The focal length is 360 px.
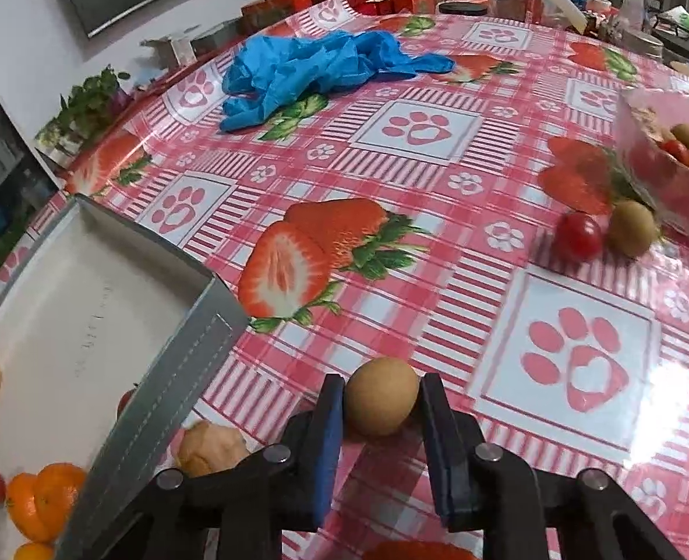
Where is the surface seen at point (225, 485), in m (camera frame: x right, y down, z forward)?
(-0.029, 0.047, 0.071)

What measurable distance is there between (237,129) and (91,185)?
0.145m

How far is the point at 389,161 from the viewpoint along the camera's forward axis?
207mm

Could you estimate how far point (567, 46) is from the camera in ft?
0.947

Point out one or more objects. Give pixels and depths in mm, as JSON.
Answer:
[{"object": "small brown round fruit", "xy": [382, 396], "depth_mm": 107}, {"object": "greenish-brown fruit", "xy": [632, 227], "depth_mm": 123}, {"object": "loose cherry tomato", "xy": [580, 236], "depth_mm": 130}, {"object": "tablecloth", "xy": [424, 259], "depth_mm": 160}]

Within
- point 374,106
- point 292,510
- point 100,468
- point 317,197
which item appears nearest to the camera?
point 292,510

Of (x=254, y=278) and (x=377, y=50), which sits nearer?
(x=254, y=278)

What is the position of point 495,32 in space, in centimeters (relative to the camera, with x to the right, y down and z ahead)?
(17.2, -30.3, 32.7)

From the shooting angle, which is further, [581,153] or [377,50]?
[377,50]

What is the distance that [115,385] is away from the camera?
0.505ft

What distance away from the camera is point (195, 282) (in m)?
0.159

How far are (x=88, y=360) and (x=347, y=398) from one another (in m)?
0.162

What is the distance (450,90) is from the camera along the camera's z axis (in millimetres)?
251

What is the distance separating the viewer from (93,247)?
0.228 metres

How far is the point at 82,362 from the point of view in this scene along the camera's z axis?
6.61 inches

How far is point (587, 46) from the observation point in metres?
0.283

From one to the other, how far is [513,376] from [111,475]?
0.541 ft

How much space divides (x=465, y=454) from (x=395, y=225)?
0.401 ft
